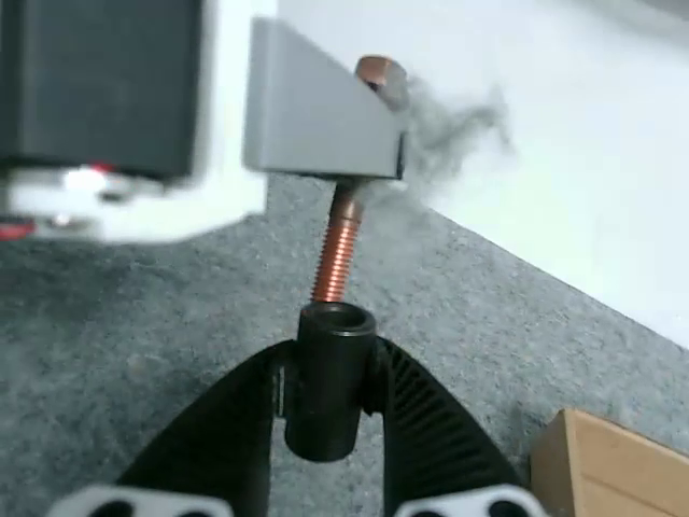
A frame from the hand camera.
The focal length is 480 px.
Let me know the depth of the box seen at [614, 464]. Answer in cm.
25.4 centimetres
Let me know the depth of the black sleeve seen at [328, 377]. Answer in cm.
11.5 centimetres
Let me know the depth of the spot at [605, 80]. Answer in cm.
36.5 centimetres
Let me know the depth of the spot at [402, 283]. Answer in cm.
35.4 centimetres
Let me know the depth of the spot at [612, 161]. Answer in cm.
38.5 centimetres
Let me know the depth of the spot at [108, 292]. Answer in cm.
25.8 centimetres
